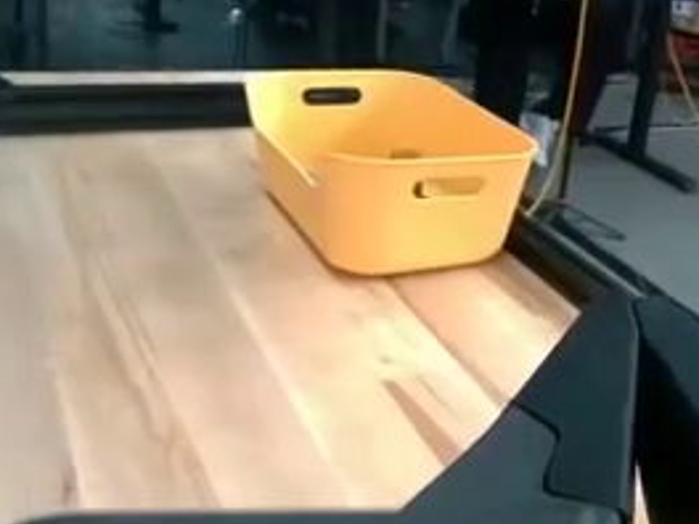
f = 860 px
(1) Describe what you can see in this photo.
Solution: A yellow-orange bin with cut-out handles sits near the far corner of a light wooden tabletop. Black parts, probably the gripper's, show along the bottom and lower right. Behind the table are a dark background, a yellow cord and a grey floor.
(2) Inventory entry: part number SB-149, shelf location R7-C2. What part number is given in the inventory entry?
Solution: SB-149
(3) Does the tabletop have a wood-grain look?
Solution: Yes, its surface has a visible wood grain.
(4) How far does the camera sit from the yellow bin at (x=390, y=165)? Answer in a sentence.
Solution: I'd estimate 488 millimeters.
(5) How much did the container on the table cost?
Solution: The photo can't show that.
